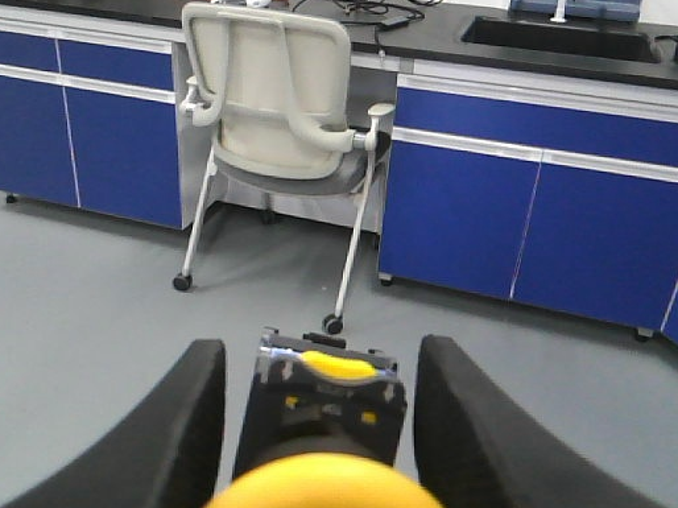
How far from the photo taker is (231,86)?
5.307 ft

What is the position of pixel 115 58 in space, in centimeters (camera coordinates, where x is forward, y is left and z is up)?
(191.5, 66.5, 58.2)

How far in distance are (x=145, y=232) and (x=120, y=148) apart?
33.4 centimetres

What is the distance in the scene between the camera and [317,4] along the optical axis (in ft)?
6.779

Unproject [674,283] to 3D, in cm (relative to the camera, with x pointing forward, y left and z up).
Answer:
(176.8, -88.1, -7.5)

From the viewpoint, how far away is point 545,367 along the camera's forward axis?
5.876 ft

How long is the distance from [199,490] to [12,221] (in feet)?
8.148

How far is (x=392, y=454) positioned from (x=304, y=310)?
5.991 ft

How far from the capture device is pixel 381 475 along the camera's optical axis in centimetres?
7.7

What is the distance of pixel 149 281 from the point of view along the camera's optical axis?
2007 mm

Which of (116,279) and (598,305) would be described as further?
(116,279)

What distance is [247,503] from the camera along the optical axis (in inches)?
2.77

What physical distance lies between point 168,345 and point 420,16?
1.235 metres

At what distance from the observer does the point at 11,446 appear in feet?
4.642

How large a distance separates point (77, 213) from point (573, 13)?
183.7 centimetres

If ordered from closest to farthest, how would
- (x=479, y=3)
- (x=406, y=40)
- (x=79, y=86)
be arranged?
1. (x=406, y=40)
2. (x=79, y=86)
3. (x=479, y=3)

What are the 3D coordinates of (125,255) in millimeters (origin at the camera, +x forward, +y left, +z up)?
(2128, 697, -4)

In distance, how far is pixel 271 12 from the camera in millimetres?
1435

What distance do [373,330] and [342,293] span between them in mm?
142

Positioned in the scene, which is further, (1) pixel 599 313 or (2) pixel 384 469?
(1) pixel 599 313

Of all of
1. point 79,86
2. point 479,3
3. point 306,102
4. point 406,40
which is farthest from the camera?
point 479,3

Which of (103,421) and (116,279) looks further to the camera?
(116,279)

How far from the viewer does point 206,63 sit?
1627 millimetres
